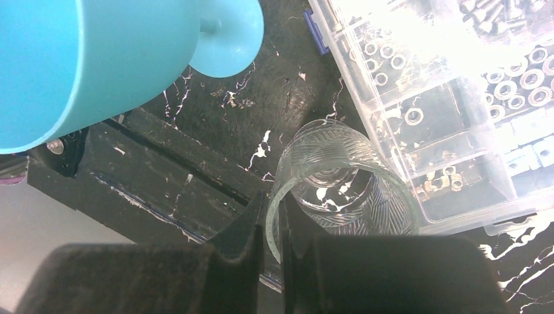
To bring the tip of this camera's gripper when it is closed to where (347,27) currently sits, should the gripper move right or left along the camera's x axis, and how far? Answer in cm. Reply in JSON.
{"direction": "right", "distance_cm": 4.2}

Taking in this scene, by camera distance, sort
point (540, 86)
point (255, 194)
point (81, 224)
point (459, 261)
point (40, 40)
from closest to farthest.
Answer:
point (459, 261), point (40, 40), point (540, 86), point (255, 194), point (81, 224)

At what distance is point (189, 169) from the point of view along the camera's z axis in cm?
27.6

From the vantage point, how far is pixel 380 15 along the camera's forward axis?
162 millimetres

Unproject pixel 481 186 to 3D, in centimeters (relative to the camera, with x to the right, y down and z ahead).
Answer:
(13.3, 1.7, 18.3)

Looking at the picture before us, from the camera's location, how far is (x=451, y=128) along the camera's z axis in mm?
191

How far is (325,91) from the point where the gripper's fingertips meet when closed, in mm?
107

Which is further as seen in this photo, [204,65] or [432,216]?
[204,65]

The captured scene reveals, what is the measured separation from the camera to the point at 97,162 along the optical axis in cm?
29.3

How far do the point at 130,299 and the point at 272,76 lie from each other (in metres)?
0.209

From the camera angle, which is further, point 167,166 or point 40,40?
point 167,166

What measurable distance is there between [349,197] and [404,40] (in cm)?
10.7

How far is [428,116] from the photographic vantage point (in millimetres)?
194

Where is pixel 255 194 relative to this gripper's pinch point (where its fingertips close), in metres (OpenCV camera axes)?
(-0.019, 0.014, 0.120)

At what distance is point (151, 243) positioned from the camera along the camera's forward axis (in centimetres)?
31.4

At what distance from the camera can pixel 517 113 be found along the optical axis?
0.190m

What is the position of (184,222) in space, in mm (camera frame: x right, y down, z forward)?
(-98, 66, 298)

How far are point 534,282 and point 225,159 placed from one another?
11.33 inches

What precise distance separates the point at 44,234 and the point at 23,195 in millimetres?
55

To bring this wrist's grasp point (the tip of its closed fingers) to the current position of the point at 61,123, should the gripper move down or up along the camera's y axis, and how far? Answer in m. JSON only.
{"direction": "up", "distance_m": 0.029}

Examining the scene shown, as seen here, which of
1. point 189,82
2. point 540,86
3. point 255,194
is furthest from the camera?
point 255,194

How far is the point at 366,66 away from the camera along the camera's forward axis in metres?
0.168

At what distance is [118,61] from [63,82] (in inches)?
2.27

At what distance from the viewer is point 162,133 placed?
268mm

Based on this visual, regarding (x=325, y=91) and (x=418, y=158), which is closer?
(x=418, y=158)

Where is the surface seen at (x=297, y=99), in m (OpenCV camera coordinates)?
(0.016, -0.048, 0.225)

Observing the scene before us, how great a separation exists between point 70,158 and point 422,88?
1.079ft
